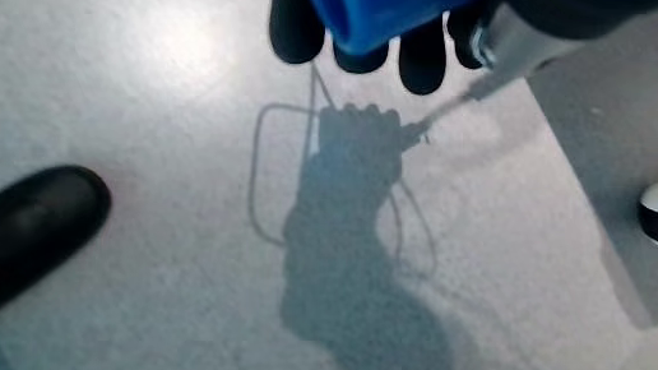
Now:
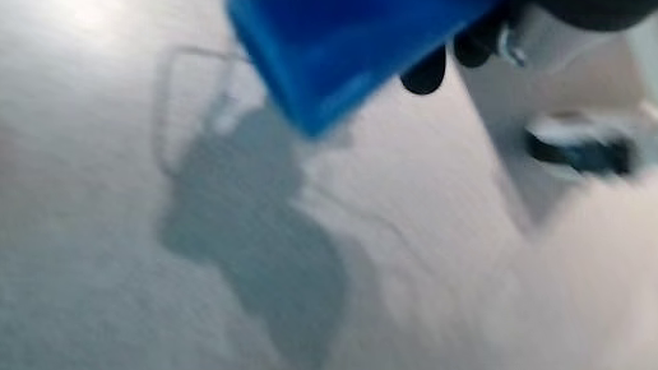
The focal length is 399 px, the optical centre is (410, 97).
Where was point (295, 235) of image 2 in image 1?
[381, 301]
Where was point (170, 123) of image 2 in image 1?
[273, 173]
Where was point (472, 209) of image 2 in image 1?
[575, 292]
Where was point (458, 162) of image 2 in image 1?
[559, 235]
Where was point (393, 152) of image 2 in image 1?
[486, 218]
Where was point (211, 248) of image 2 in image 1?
[298, 306]
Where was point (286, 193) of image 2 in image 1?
[374, 254]
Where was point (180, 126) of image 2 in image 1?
[281, 177]
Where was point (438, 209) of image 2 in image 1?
[535, 288]
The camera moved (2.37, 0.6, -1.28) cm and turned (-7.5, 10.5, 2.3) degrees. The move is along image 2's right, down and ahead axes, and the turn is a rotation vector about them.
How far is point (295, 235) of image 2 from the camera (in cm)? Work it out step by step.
Same point in image 1: (381, 301)
Lens distortion: small
With the camera's turn undone = (381, 301) rotated by (7.5, -10.5, -2.3) degrees = (316, 246)
Shift in x = 316 − 295 = 21 px
Pixels from centre = 316 − 410 = -94 px
Depth = (focal length × move right − pixels from centre × move ahead) ÷ shift = (399 × 2.37 − (-94) × (-1.28)) ÷ 21 = (945.63 − 120.32) ÷ 21 = 825.31 ÷ 21 = 39.3 cm
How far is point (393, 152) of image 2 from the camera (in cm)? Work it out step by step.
Same point in image 1: (486, 218)
Lens distortion: small
With the camera's turn undone = (486, 218) rotated by (7.5, -10.5, -2.3) degrees = (414, 160)
Shift in x = 414 − 393 = 21 px
Pixels from centre = 414 − 410 = 4 px
Depth = (focal length × move right − pixels from centre × move ahead) ÷ shift = (399 × 2.37 − 4 × (-1.28)) ÷ 21 = (945.63 − (-5.12)) ÷ 21 = 950.75 ÷ 21 = 45.3 cm
